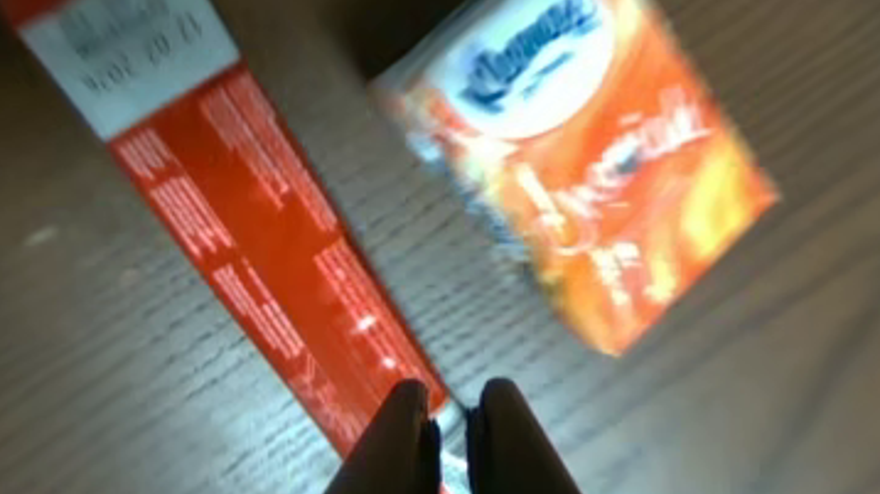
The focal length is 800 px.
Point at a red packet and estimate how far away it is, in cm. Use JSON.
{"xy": [104, 3], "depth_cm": 14.7}
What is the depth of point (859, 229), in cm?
21.4
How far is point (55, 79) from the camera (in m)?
0.151
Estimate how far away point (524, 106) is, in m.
0.146
